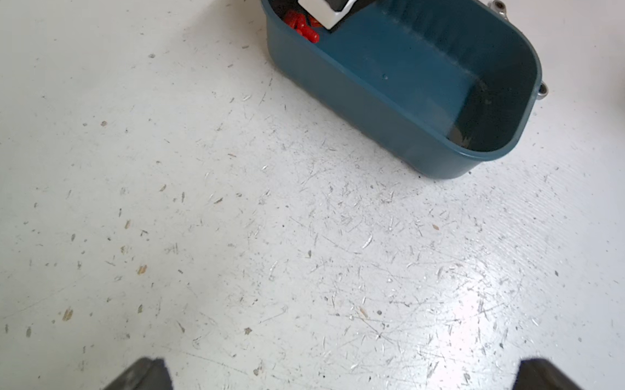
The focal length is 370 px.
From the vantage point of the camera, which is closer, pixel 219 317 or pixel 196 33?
pixel 219 317

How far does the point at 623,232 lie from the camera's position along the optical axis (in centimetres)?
33.9

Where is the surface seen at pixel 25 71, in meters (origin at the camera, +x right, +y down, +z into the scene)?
(-0.218, -0.090, 0.296)

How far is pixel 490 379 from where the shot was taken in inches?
10.61

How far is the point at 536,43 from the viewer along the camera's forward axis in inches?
16.58

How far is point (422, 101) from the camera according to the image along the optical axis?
0.35 metres

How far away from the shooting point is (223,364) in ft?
0.81

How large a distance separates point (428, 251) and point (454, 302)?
41mm

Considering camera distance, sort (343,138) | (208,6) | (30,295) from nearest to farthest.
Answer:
(30,295) < (343,138) < (208,6)

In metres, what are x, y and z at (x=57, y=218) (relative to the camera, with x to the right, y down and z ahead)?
(-0.168, 0.013, 0.262)

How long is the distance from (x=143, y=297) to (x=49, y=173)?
0.11m

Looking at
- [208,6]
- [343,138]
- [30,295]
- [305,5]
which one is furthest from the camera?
[208,6]

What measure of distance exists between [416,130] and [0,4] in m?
0.35

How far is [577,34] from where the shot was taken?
445 mm

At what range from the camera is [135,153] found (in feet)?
0.94

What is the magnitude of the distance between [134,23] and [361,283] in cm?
28.7

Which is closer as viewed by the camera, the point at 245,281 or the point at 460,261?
the point at 245,281

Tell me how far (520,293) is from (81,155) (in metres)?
0.35

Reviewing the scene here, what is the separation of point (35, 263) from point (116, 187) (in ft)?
0.20

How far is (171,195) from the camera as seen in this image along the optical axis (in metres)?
0.28

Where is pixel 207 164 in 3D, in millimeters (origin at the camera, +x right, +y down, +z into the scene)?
(-80, -23, 293)

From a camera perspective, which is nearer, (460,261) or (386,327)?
(386,327)

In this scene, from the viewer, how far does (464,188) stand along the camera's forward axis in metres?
0.33
